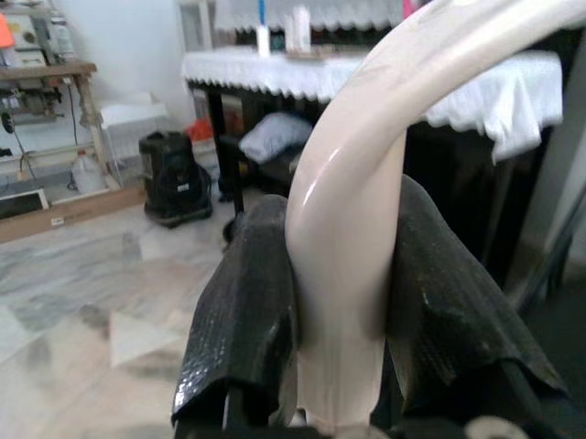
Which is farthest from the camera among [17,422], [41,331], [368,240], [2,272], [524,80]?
[2,272]

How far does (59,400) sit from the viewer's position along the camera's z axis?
3.080ft

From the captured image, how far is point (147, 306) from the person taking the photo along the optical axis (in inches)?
48.51

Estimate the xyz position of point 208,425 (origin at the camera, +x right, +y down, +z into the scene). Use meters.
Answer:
(-0.018, 0.043, 0.075)

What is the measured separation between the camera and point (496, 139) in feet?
2.38

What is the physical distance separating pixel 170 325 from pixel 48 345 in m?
0.35

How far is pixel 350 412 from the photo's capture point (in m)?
0.09

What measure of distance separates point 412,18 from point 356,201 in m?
0.04

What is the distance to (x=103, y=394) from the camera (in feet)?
3.11

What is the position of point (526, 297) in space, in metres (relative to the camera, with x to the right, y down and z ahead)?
(0.432, 0.157, 0.686)

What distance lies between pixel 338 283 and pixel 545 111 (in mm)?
901

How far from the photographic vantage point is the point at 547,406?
2.76 inches

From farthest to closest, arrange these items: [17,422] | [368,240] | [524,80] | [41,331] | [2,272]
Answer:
[2,272] → [41,331] → [17,422] → [524,80] → [368,240]

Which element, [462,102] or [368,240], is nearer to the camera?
[368,240]

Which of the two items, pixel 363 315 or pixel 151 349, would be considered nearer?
pixel 363 315

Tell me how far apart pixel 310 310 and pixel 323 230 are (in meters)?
0.02

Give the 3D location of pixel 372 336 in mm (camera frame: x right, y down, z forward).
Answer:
(17, 26, 78)

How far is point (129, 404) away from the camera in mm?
919

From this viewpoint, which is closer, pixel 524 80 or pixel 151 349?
pixel 524 80

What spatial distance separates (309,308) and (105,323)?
1295mm

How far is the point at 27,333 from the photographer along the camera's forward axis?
114.5cm

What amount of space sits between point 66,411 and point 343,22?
1424 mm

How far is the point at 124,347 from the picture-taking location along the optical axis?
1.08 meters
